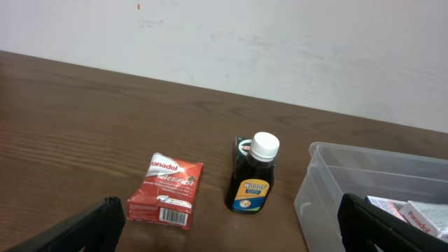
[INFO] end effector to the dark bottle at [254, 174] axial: 13.7 cm
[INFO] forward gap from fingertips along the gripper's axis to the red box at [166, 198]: 11.8 cm
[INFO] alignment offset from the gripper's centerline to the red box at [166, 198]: left 6.4 cm, then down 10.8 cm
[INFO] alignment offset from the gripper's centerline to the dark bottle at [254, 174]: right 3.3 cm, then down 9.0 cm
